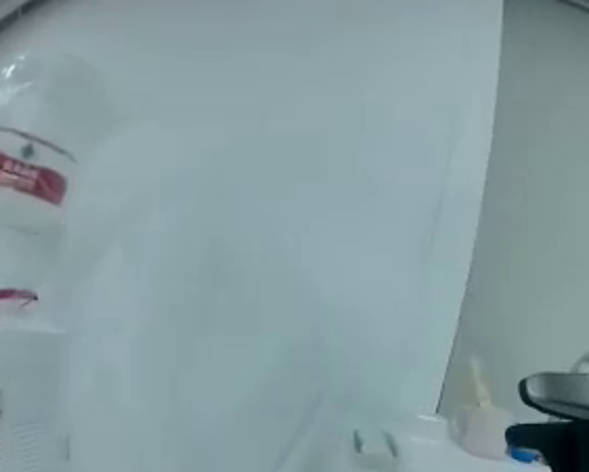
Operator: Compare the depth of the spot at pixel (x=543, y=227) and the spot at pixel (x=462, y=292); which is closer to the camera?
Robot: The spot at pixel (x=462, y=292).
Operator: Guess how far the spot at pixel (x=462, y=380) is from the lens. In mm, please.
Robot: 552mm.
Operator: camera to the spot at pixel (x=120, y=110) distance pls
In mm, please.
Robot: 1167mm.
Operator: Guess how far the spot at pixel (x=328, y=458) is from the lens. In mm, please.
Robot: 360mm.
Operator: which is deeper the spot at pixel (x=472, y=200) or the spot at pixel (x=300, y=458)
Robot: The spot at pixel (x=472, y=200).
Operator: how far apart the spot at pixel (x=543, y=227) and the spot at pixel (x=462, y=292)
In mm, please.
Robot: 407mm.
